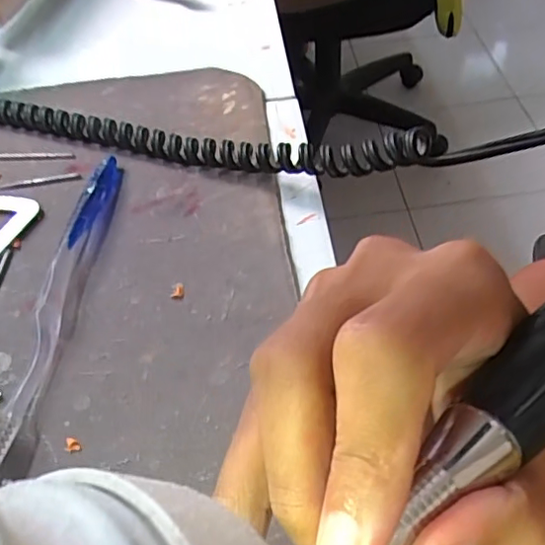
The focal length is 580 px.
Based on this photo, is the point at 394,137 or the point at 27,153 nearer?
the point at 394,137

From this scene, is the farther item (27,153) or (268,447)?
(27,153)

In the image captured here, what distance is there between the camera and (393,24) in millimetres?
1227

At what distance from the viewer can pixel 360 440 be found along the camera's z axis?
11.0 centimetres

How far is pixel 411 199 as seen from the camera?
1.42 metres

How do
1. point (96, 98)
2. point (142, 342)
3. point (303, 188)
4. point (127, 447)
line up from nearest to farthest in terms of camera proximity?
1. point (127, 447)
2. point (142, 342)
3. point (303, 188)
4. point (96, 98)

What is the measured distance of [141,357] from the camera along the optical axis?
228 millimetres

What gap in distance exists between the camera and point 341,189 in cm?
133.4

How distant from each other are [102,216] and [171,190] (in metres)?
0.04

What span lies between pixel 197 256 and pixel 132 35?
0.31 metres

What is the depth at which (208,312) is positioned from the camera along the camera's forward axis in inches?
9.56

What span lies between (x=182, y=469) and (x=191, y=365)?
0.04 meters

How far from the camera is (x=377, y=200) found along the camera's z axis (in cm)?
135.4

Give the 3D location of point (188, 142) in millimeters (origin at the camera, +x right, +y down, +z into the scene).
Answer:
(-43, -64, 303)

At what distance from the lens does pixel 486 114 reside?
1.57 metres

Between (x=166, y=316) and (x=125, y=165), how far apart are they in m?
0.11

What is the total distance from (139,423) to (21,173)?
6.95 inches

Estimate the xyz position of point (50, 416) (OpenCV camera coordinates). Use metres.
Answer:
(-0.084, 0.055, 0.213)

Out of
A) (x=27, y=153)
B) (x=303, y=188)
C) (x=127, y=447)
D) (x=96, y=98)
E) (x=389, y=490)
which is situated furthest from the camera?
(x=96, y=98)

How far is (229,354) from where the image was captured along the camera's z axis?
0.23 meters

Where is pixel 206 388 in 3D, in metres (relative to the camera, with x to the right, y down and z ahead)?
(-0.025, 0.045, 0.217)

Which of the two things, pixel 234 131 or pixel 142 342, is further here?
pixel 234 131

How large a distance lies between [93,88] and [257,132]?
116 mm
